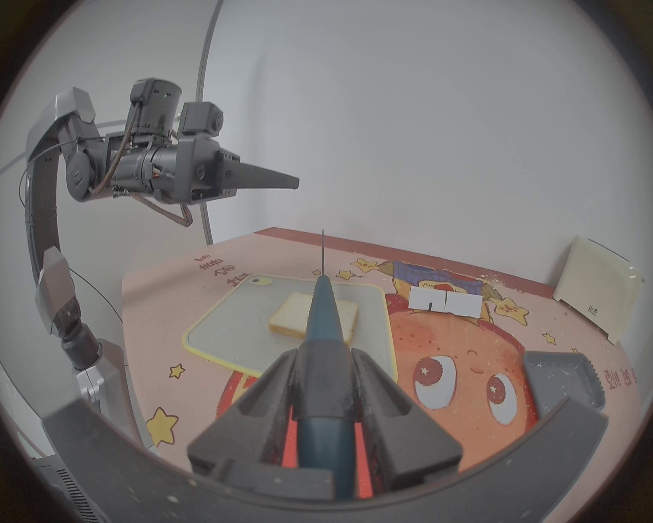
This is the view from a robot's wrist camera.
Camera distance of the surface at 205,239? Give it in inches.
around 20.7 in
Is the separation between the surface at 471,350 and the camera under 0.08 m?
no
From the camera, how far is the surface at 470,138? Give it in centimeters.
around 29.9 cm
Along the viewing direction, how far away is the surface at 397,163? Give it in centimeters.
around 42.4 cm
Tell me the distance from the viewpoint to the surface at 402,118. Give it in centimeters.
around 36.9 cm
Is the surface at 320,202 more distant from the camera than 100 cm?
no
